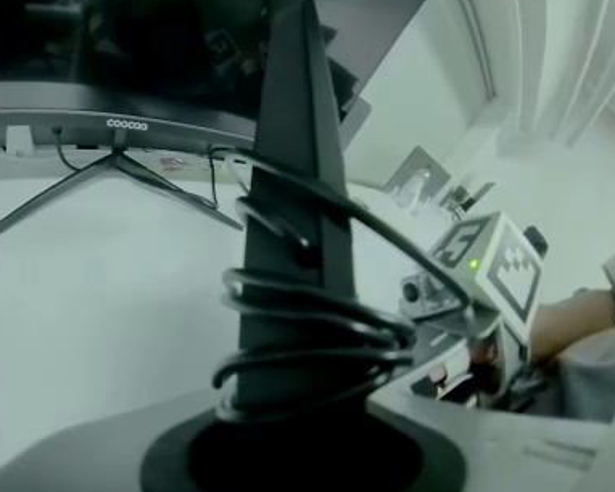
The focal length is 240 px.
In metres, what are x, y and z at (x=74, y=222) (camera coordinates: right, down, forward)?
(-0.266, -0.031, 0.209)

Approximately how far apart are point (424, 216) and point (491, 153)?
5.262ft

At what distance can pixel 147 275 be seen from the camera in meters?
0.22

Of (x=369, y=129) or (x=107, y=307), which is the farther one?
(x=369, y=129)

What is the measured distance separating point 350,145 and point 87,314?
3.886ft

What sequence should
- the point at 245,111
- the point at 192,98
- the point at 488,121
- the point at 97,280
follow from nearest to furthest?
the point at 97,280, the point at 192,98, the point at 245,111, the point at 488,121

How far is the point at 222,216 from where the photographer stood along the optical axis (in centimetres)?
34.9

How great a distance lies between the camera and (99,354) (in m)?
0.15

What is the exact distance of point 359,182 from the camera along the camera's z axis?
1424 millimetres

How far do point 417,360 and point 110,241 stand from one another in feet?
1.02

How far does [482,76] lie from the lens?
4.350 feet

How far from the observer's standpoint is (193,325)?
0.22m

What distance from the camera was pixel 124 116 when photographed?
7.90 inches

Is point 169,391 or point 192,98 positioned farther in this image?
point 192,98

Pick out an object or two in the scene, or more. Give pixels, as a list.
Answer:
- black cable [324, 312]

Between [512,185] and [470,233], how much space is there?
268.5cm

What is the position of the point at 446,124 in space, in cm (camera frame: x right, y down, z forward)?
(99.0, -86.5, 151.7)

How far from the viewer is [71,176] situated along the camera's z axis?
22.1 cm
